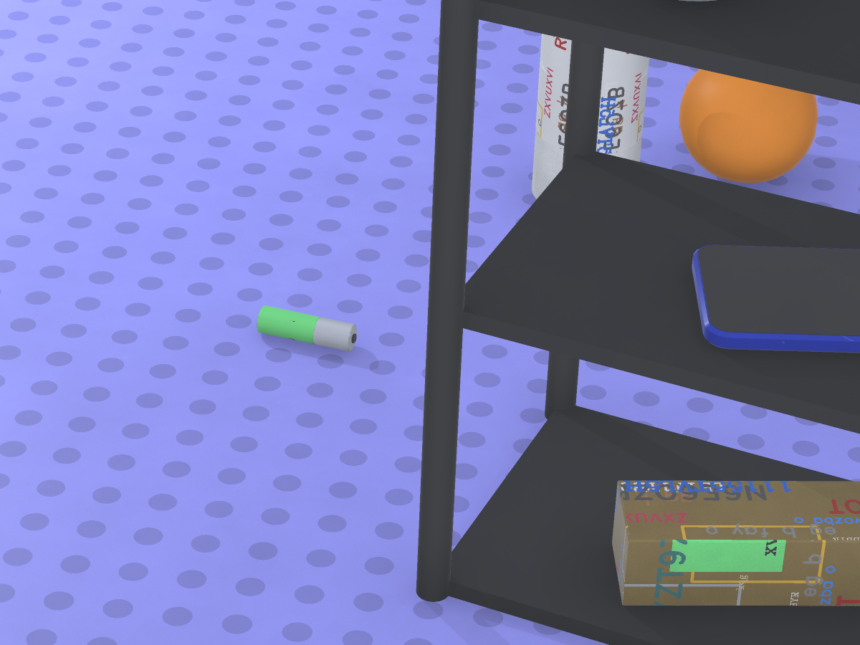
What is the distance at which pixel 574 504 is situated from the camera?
1205 mm

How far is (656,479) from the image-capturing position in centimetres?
122.5

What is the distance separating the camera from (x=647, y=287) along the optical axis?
43.23 inches

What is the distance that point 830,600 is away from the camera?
1.145 m

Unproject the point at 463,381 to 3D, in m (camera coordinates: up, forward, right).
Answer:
(-0.030, 1.304, 0.017)

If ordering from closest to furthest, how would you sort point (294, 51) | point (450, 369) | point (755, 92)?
point (450, 369), point (755, 92), point (294, 51)

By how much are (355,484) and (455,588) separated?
0.097m

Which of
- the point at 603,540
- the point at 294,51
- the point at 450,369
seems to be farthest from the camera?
the point at 294,51

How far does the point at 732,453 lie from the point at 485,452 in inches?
4.69

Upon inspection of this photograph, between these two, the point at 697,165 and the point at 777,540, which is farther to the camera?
the point at 697,165

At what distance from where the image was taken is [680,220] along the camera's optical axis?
1.147 meters

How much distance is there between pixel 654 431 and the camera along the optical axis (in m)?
1.259

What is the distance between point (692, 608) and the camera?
1.143 meters

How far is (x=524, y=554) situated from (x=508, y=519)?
0.087 feet

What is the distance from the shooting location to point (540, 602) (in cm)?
114.3

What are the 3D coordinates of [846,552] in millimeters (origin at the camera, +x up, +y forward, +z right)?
(-101, 1131, 182)

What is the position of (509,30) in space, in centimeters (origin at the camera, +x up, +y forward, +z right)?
(18.6, 164.7, 5.0)

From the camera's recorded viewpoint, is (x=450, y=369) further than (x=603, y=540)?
No

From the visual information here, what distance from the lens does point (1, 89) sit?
61.14 inches

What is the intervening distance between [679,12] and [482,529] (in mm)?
295

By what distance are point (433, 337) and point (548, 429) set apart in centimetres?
19.0

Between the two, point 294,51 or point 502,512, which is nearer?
point 502,512

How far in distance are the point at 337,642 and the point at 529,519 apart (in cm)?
11.9
